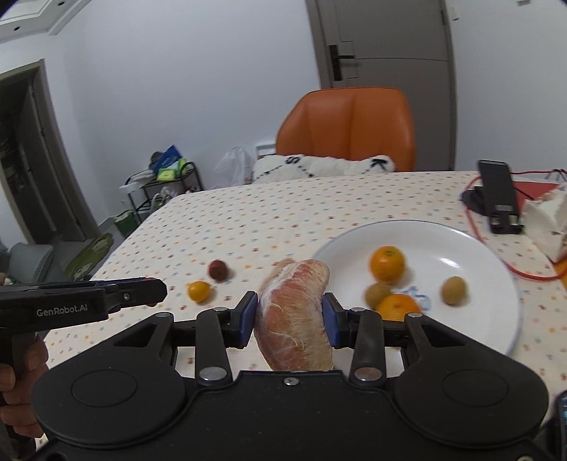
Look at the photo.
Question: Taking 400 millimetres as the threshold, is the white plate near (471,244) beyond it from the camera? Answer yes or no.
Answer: No.

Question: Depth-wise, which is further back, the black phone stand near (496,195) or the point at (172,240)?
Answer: The point at (172,240).

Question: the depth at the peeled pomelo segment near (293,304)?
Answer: 120 millimetres.

